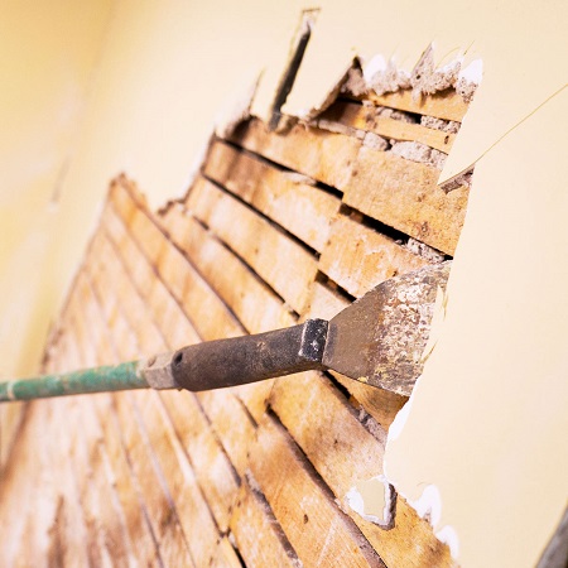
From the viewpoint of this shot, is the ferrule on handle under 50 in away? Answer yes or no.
Yes.
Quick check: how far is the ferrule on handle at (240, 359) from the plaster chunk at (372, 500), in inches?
5.5
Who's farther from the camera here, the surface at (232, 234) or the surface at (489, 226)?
surface at (232, 234)
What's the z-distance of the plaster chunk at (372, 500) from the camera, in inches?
25.8
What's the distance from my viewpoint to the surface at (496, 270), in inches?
23.2
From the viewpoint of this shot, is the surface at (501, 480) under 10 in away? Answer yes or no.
No.
